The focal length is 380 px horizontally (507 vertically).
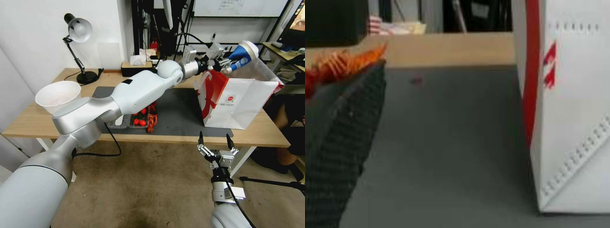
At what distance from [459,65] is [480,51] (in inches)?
3.02

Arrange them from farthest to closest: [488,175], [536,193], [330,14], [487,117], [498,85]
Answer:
[330,14], [498,85], [487,117], [488,175], [536,193]

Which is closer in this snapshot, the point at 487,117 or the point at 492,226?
the point at 492,226

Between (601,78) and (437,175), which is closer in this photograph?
(601,78)

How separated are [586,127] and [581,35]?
0.044m

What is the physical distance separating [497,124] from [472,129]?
0.026 metres

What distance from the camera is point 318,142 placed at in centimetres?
8.7

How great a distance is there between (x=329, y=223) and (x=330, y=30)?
0.680 metres

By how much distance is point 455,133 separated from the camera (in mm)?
376

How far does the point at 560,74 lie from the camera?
0.226 metres

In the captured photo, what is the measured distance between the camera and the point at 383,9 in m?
1.406

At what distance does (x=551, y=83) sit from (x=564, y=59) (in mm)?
14

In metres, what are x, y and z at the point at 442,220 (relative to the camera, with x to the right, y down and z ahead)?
(-0.009, 0.052, 0.263)

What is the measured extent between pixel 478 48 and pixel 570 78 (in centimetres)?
45.6

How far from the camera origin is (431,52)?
0.668 meters

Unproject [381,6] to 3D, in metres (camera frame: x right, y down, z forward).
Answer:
(-0.270, -0.292, 1.392)

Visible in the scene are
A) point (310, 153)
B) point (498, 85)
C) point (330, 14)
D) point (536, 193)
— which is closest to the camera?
point (310, 153)

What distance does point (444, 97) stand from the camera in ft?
1.531

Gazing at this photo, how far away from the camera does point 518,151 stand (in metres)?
0.334

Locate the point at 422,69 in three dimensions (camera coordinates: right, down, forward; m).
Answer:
(-0.049, -0.050, 0.572)

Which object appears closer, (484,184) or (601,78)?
(601,78)

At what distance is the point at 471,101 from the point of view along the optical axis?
450 millimetres

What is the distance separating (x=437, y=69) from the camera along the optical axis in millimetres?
569
